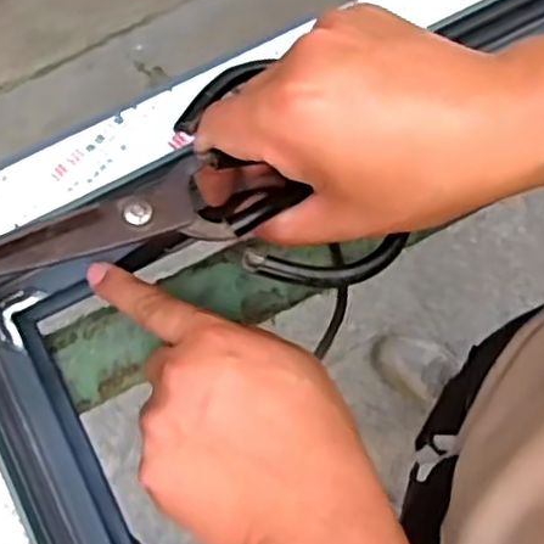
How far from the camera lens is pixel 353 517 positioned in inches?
13.19

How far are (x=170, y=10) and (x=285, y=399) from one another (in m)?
1.515

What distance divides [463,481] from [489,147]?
7.04 inches

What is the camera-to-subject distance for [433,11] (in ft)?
1.326

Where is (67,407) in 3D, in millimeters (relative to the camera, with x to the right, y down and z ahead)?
(-115, 76, 436)

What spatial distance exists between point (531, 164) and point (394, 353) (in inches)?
49.56

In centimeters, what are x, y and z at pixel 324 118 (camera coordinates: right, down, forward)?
(2.1, -6.1, 30.6)

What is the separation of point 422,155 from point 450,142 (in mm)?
12

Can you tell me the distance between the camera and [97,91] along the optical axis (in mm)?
1700

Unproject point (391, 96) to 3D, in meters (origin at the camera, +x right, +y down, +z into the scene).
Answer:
(0.048, -0.070, 0.310)

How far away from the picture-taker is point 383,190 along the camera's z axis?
318 mm

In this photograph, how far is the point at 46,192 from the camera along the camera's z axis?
1.248 ft

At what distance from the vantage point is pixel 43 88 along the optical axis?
5.397 feet

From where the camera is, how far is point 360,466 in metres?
0.349

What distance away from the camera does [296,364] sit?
379 millimetres

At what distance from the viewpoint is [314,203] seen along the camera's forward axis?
1.129 ft

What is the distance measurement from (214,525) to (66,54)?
153.2 cm
